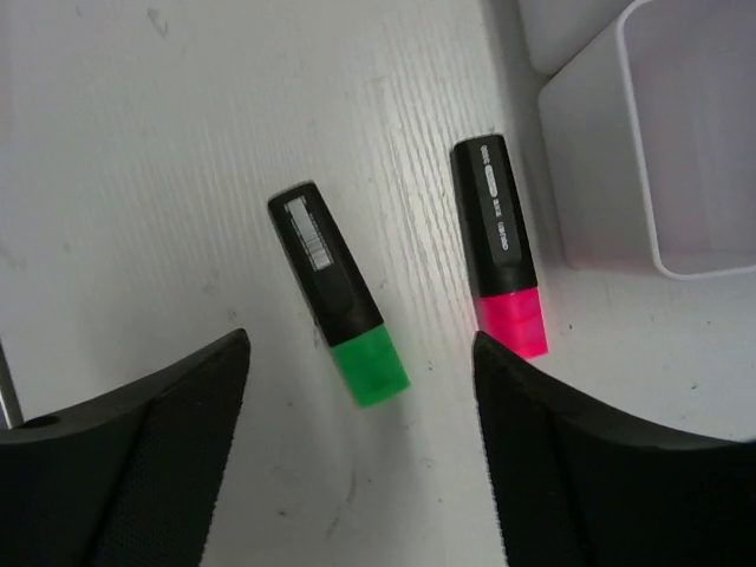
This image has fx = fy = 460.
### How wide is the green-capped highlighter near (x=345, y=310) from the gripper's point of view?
Best guess: 2.7 cm.

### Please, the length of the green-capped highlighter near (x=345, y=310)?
Maybe 10.4 cm.

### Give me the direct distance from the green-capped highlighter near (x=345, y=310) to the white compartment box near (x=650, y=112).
Just about 16.7 cm.

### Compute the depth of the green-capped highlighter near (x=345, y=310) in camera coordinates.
That's 20.7 cm.

